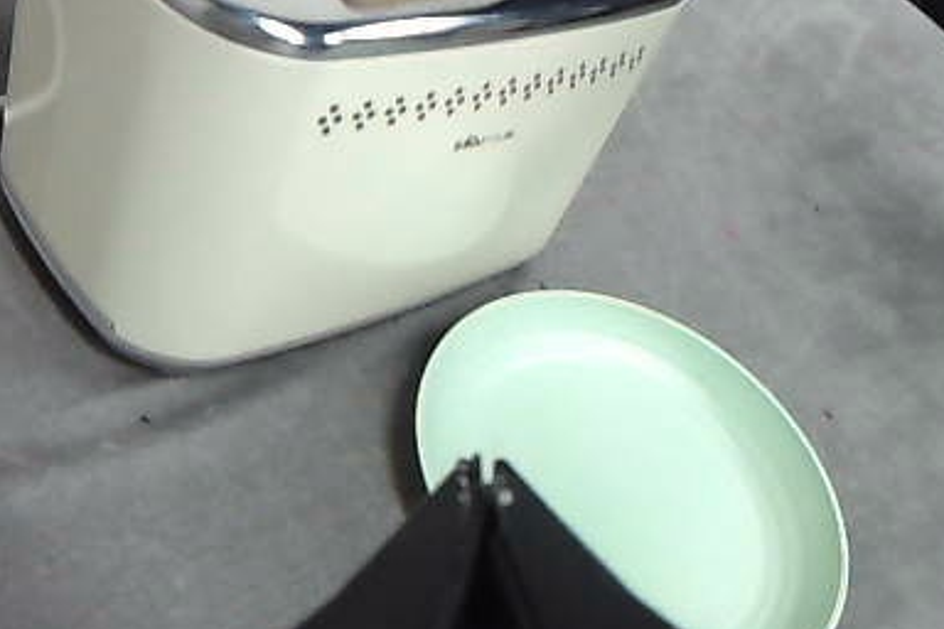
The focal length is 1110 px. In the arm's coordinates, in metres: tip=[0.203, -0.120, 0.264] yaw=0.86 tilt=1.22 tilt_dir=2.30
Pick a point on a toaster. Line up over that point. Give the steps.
Toaster: at (264, 148)
Spot straight below the gripper: below the picture
Gap right in the picture ≈ -0.031 m
Gap up in the picture ≈ 0.215 m
Picture right, in the arm's axes = (cos(yaw), sin(yaw)) = (cos(0.86), sin(0.86)) = (0.652, 0.758)
Picture up, in the arm's axes = (-sin(yaw), cos(yaw)) = (-0.758, 0.652)
Move = gap right · picture right + gap up · picture up = -0.031 · (0.652, 0.758) + 0.215 · (-0.758, 0.652) = (-0.183, 0.117) m
Target = tip + move = (0.203, -0.120) + (-0.183, 0.117) = (0.020, -0.003) m
Distance to move = √((-0.183)² + 0.117²) = 0.217 m
Lined up to begin with (within 0.02 m)? 0.217 ≥ 0.02, so no
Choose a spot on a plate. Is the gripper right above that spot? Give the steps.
Plate: at (637, 428)
Spot straight below the gripper: below the picture
Gap right in the picture ≈ 0.166 m
Gap up in the picture ≈ 0.255 m
Picture right, in the arm's axes = (cos(yaw), sin(yaw)) = (cos(0.86), sin(0.86)) = (0.652, 0.758)
Picture up, in the arm's axes = (-sin(yaw), cos(yaw)) = (-0.758, 0.652)
Move = gap right · picture right + gap up · picture up = 0.166 · (0.652, 0.758) + 0.255 · (-0.758, 0.652) = (-0.085, 0.292) m
Target = tip + move = (0.203, -0.120) + (-0.085, 0.292) = (0.118, 0.172) m
Distance to move = √((-0.085)² + 0.292²) = 0.304 m
Lined up (within 0.02 m)? 0.304 ≥ 0.02, so no
